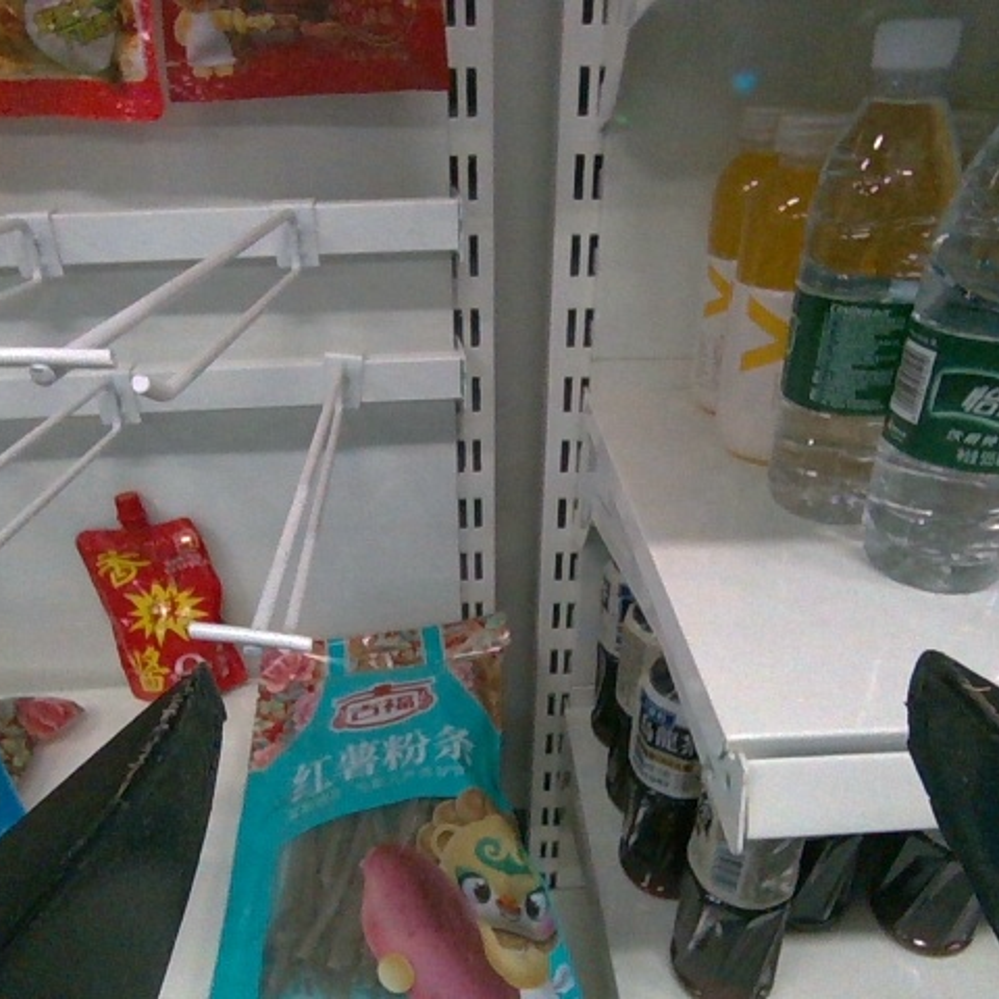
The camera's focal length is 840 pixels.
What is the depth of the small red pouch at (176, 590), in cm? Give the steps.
Physical span ≈ 8.7 cm
Endpoints: (108, 617), (215, 576)
Span in pixels = √((215 − 108)² + (617 − 576)²) = 115 px
Depth = focal length × physical span / span in pixels = 840 × 8.7 / 115 = 63.5 cm
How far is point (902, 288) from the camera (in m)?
0.358
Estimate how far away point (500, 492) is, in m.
0.657
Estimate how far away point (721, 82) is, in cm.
50.2
